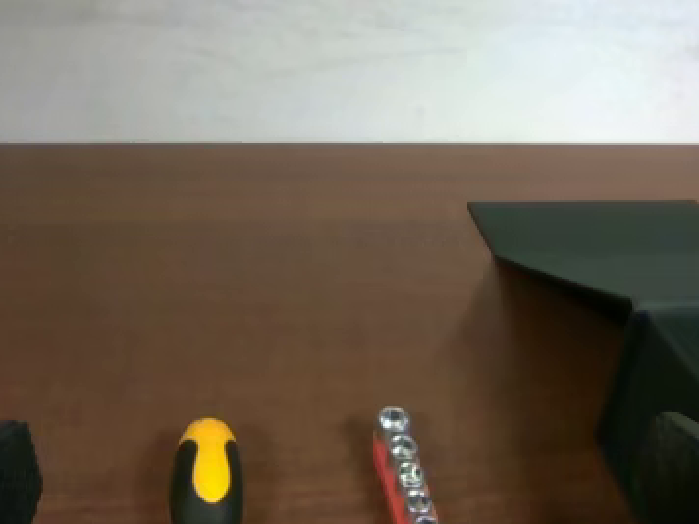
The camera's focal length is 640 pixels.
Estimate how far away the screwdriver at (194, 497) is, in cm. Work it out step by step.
Physical span: about 2.9 cm
Edges: (169, 497), (242, 497)
Span in pixels = 242 - 169 = 73 px
Distance from the camera = focal length * physical span / span in pixels = 640 * 2.9 / 73 = 25.4 cm
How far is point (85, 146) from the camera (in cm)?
59.1
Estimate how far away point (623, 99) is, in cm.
63.4
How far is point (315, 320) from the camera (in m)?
0.391
